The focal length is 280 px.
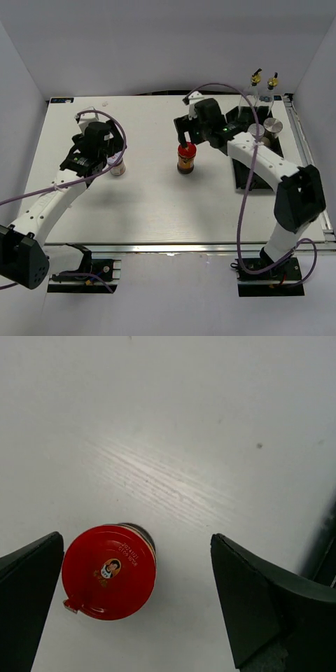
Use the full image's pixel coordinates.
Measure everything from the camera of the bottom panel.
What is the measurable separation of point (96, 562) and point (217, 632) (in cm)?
20.5

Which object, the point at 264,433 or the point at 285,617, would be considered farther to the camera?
the point at 264,433

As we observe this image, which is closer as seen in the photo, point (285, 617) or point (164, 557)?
point (285, 617)

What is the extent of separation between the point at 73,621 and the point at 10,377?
303 mm

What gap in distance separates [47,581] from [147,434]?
237mm

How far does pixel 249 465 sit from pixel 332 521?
0.382 feet

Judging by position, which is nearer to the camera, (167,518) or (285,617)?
(285,617)

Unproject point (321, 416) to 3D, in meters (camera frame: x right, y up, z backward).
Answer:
(0.182, 0.104, -0.338)

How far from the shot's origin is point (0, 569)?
86 millimetres

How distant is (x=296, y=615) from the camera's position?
6.7cm

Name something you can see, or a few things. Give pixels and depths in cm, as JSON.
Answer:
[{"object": "red-lidded jar", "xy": [109, 571], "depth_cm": 18.3}]

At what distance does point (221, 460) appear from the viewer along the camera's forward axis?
0.329 meters

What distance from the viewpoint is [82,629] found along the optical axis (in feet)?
1.017

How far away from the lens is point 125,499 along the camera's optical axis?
32.1 centimetres

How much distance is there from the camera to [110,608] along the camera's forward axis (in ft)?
0.597

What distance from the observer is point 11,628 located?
8.9 cm

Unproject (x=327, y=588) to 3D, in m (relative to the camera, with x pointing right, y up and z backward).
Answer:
(0.046, -0.024, -0.082)

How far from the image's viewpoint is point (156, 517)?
1.056 ft
